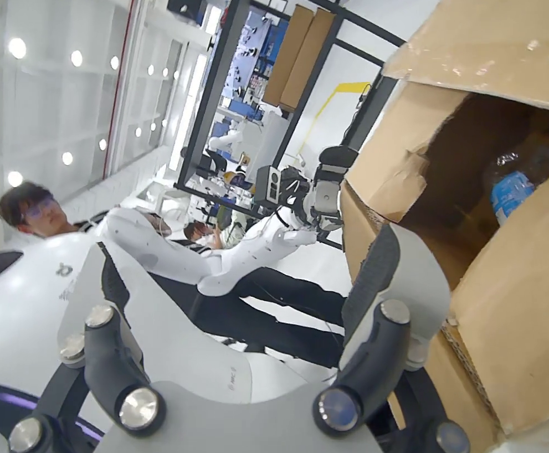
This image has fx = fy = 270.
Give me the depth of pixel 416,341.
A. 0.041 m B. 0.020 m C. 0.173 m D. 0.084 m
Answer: D. 0.084 m
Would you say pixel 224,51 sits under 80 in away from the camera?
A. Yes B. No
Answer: A. Yes
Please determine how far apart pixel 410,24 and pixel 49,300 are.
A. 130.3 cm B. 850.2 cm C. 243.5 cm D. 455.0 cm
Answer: C. 243.5 cm
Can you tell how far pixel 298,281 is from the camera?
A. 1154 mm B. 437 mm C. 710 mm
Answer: A. 1154 mm
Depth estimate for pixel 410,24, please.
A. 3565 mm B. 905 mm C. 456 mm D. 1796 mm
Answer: D. 1796 mm
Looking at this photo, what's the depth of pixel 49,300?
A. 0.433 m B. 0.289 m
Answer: B. 0.289 m
